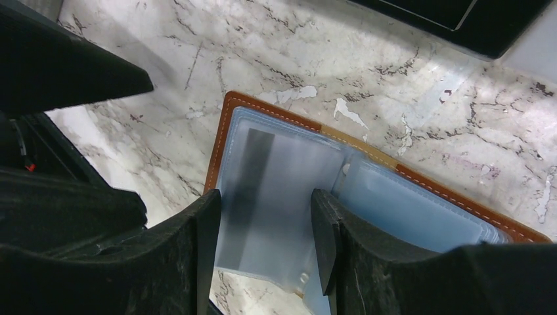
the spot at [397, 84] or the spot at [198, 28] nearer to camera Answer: the spot at [397, 84]
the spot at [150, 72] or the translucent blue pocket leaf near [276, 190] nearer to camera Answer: the translucent blue pocket leaf near [276, 190]
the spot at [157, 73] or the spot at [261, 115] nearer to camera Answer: the spot at [261, 115]
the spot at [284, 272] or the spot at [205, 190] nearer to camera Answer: the spot at [284, 272]
